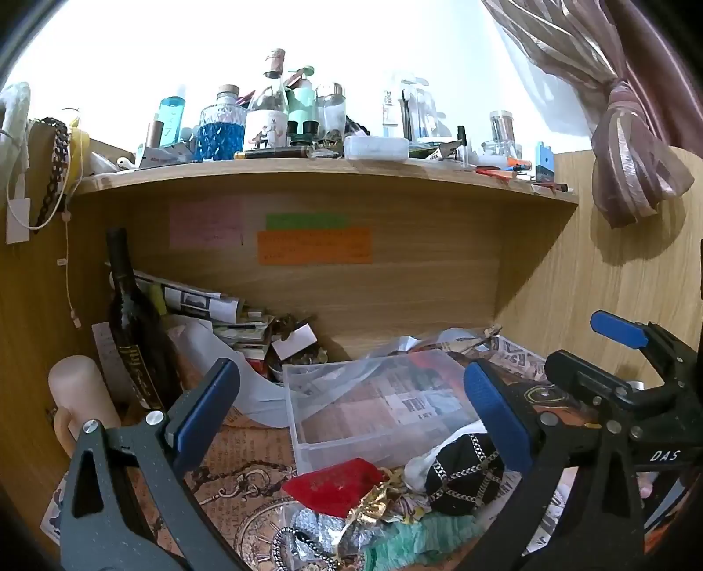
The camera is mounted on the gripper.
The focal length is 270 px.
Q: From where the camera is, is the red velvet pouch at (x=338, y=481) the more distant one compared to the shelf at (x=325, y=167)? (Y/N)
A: N
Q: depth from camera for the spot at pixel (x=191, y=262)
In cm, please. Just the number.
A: 43.7
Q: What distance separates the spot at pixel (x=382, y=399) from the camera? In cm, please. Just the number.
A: 40.8
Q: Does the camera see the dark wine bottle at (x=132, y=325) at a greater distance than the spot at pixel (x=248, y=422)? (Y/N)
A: N
